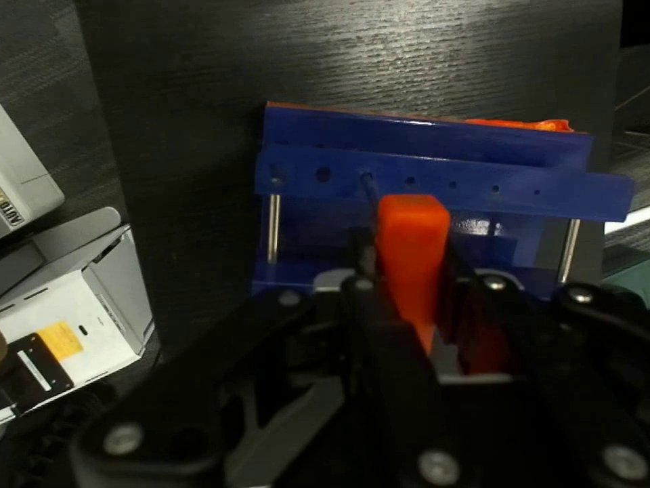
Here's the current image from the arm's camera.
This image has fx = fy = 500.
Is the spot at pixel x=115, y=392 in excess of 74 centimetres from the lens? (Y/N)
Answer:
Y
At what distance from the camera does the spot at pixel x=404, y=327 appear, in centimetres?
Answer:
10.1 centimetres.
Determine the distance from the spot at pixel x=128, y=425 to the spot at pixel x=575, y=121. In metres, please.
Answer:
Around 0.345 metres, point to point.
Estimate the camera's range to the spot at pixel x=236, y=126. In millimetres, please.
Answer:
The spot at pixel x=236, y=126 sits about 331 millimetres away.
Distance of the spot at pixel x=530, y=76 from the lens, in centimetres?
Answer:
Roughly 32.8 centimetres.
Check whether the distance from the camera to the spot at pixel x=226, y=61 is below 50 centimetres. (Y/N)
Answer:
Y
